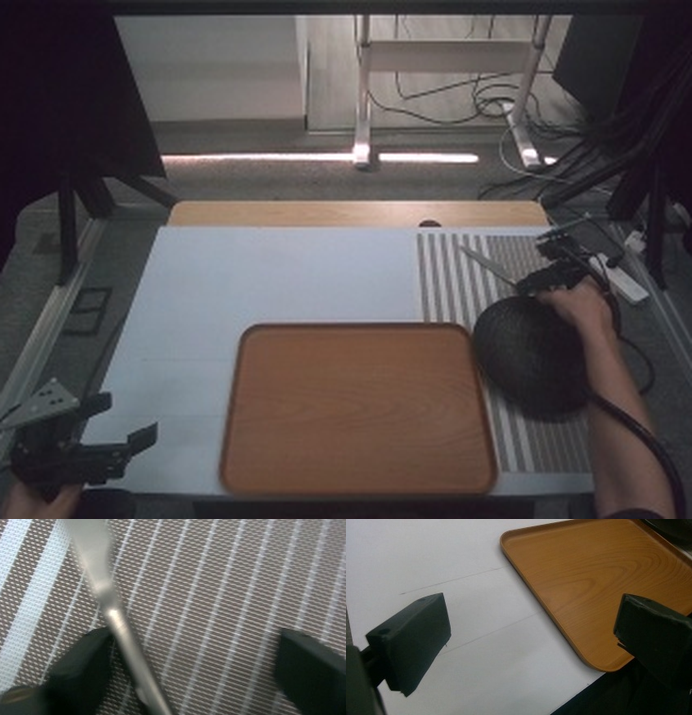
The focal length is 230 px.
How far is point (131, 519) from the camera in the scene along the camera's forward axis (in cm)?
11.4

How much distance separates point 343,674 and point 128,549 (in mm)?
96

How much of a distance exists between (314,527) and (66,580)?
0.397 feet

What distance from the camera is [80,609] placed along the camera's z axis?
0.106 meters

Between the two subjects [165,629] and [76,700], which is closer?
[76,700]

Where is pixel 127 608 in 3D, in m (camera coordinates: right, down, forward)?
(-0.021, -0.004, 0.106)

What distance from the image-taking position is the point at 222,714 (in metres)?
0.099

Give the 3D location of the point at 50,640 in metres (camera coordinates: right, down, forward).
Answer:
(-0.056, 0.011, 0.104)

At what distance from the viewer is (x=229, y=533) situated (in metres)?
0.113

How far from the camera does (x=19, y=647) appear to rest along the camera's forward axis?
0.104 meters

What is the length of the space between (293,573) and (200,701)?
0.073m

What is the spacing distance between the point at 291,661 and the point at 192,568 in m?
0.059

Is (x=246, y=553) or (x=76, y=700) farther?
(x=246, y=553)

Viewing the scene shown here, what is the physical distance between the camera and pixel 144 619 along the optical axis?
0.346 feet

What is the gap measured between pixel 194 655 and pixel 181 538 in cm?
5.6

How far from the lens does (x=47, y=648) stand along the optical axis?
0.104 meters

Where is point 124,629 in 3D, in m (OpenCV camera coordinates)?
(-0.021, 0.005, 0.102)

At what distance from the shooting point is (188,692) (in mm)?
101

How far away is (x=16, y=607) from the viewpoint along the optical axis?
0.349 feet
